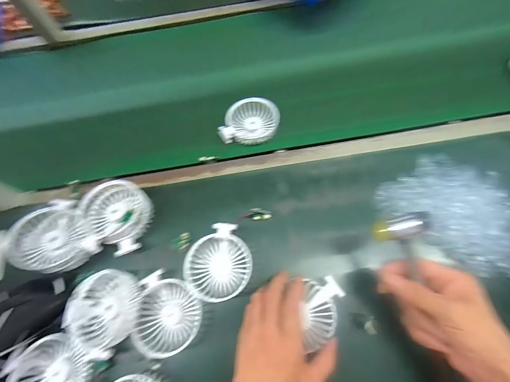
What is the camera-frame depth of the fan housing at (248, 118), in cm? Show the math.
Edges: (217, 128), (277, 128)
Physical size across the view ≈ 11.3 cm
Apparent size = 277 - 217 = 60 px
Focal length ≈ 250 px
Depth = focal length · physical size / apparent size = 250 · 11.3 / 60 = 47.1 cm
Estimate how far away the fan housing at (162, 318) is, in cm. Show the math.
Edges: (166, 279), (166, 358)
Physical size across the view ≈ 10.8 cm
Apparent size = 358 - 279 = 79 px
Depth = focal length · physical size / apparent size = 250 · 10.8 / 79 = 34.2 cm
